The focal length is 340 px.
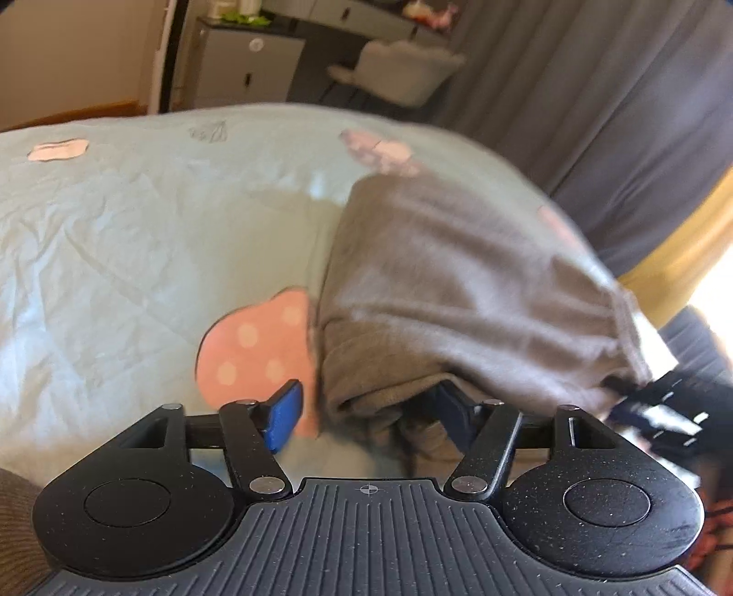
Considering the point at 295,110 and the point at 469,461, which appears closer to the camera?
the point at 469,461

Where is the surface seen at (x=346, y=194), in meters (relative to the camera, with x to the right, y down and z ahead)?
(-0.020, -0.122, 0.356)

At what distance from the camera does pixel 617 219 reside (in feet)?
3.719

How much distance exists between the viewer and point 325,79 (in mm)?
1350

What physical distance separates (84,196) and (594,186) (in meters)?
1.565

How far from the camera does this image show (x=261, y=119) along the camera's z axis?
413 millimetres

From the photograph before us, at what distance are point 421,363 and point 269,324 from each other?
11.5 centimetres

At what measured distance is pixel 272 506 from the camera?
5.6 cm

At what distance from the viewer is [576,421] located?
8.3 centimetres

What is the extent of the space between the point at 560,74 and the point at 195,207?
1589 mm

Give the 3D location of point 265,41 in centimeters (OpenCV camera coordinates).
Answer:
(-38.2, -101.6, 99.0)

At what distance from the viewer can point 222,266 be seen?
23.5 centimetres

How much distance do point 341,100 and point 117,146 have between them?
1509mm

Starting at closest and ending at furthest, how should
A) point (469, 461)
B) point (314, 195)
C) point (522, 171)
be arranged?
point (469, 461) < point (314, 195) < point (522, 171)

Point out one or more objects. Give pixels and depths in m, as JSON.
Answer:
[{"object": "cabinet", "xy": [248, 69], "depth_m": 1.056}, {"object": "grey chair", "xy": [403, 69], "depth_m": 1.173}, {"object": "pale blue bedspread", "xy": [138, 239], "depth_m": 0.218}]

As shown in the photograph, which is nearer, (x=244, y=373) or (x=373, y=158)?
(x=244, y=373)

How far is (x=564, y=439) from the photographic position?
74 mm

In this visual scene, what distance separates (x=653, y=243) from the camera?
3.441 feet
